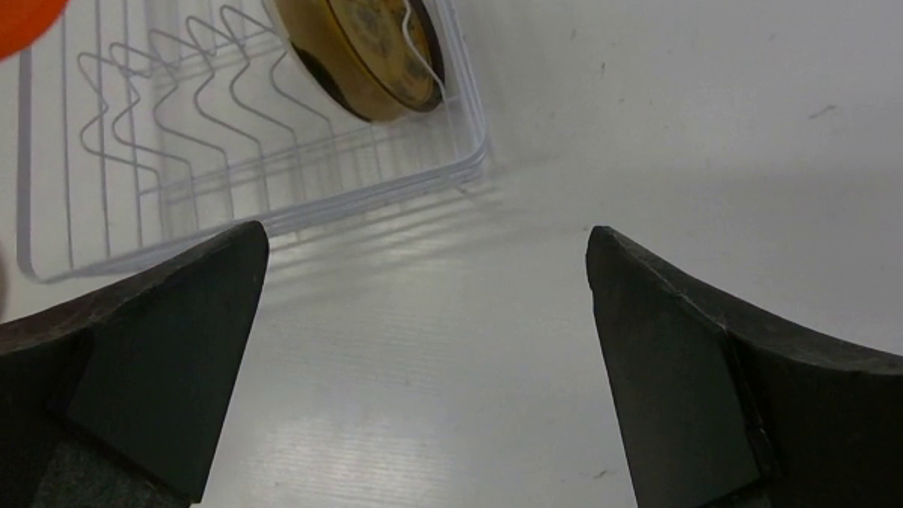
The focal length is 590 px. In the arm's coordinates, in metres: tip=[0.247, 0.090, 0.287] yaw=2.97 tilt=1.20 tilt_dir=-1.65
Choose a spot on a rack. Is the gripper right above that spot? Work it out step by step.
Rack: pixel (252, 80)
Going straight down, the gripper lands at: (532, 315)
Gap right in the picture ≈ -0.225 m
Gap up in the picture ≈ 0.193 m
Picture right, in the arm's axes = (cos(yaw), sin(yaw)) = (cos(2.97), sin(2.97)) = (-0.985, 0.171)
Picture up, in the arm's axes = (-sin(yaw), cos(yaw)) = (-0.171, -0.985)
Move = gap right * picture right + gap up * picture up = -0.225 * (-0.985, 0.171) + 0.193 * (-0.171, -0.985) = (0.189, -0.229) m
Target = tip + move = (0.247, 0.090) + (0.189, -0.229) = (0.436, -0.139) m
Distance to move = sqrt(0.189^2 + (-0.229)^2) = 0.297 m
Lined up (within 0.02 m)? 0.297 >= 0.02, so no
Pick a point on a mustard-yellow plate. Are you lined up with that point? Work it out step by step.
Mustard-yellow plate: pixel (373, 12)
Going straight down, the gripper lands at: (532, 315)
Gap right in the picture ≈ -0.092 m
Gap up in the picture ≈ 0.197 m
Picture right, in the arm's axes = (cos(yaw), sin(yaw)) = (cos(2.97), sin(2.97)) = (-0.985, 0.171)
Picture up, in the arm's axes = (-sin(yaw), cos(yaw)) = (-0.171, -0.985)
Move = gap right * picture right + gap up * picture up = -0.092 * (-0.985, 0.171) + 0.197 * (-0.171, -0.985) = (0.057, -0.210) m
Target = tip + move = (0.247, 0.090) + (0.057, -0.210) = (0.304, -0.120) m
Distance to move = sqrt(0.057^2 + (-0.210)^2) = 0.218 m
Lined up (within 0.02 m)? 0.218 >= 0.02, so no
